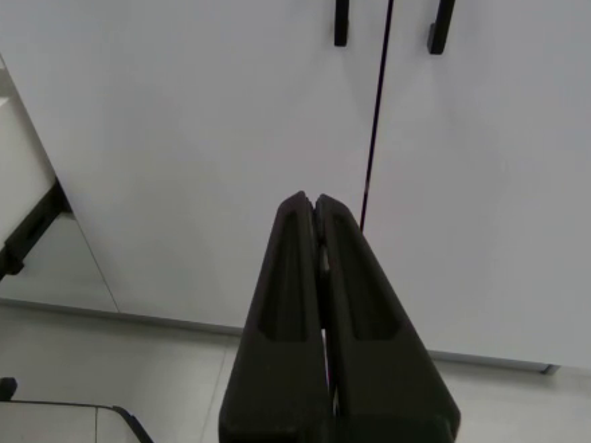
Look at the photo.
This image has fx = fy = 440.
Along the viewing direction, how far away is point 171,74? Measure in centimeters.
41.1 centimeters
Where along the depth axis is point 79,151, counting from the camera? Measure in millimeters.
495 millimeters
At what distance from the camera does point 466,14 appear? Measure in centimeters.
33.6 centimeters
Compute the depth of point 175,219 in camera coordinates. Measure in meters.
0.546 meters
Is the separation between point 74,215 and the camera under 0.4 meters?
no
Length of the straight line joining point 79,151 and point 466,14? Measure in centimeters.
41.5 centimeters
